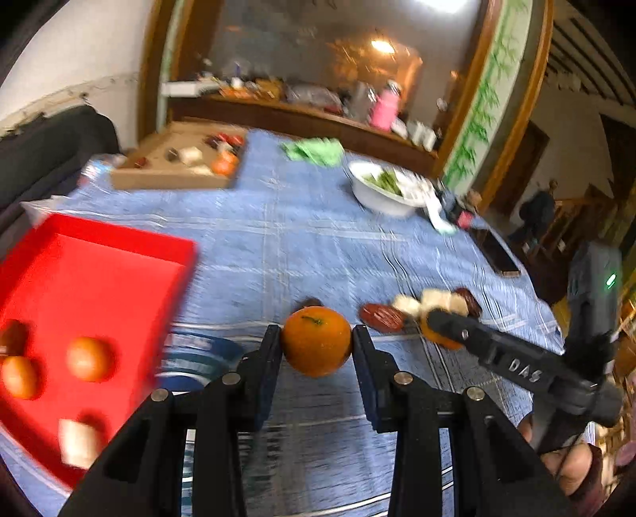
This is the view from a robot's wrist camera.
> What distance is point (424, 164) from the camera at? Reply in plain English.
Its depth is about 78.6 cm.
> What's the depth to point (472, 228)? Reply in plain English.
Estimated at 48.2 cm.
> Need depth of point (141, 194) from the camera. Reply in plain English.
I'd say 27.8 cm.
